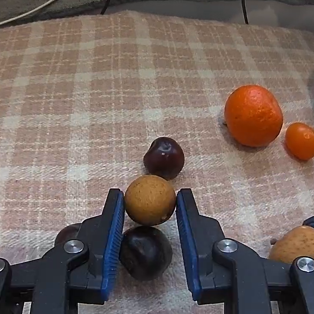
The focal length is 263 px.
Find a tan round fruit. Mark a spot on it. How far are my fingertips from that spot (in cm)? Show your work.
Where the fingertips would meet: pixel (149, 197), depth ≈ 13.1 cm
Tan round fruit: pixel (149, 199), depth ≈ 11.6 cm
Ahead = object depth − fingertip depth = 11.6 − 13.1 = -1.5 cm
Right of the fingertips ≈ 0.0 cm
Down from the fingertips ≈ -0.3 cm
Total distance = √(ahead² + right² + down²) = √((-1.5)² + 0.0² + (-0.3)²) = 1.5 cm
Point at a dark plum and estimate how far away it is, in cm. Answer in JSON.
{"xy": [146, 252], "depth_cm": 11.0}
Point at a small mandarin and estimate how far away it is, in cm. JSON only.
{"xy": [302, 140], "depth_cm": 16.0}
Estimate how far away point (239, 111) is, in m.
0.155
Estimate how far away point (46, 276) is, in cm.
6.3
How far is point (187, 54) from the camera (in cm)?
22.1
